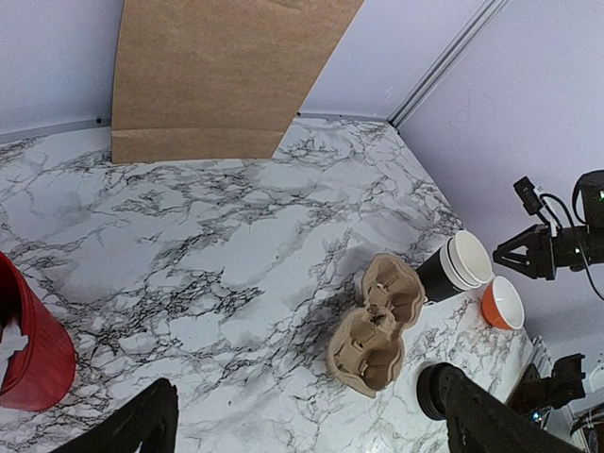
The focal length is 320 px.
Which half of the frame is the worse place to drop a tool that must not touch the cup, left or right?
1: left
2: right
2
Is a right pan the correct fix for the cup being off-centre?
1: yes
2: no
1
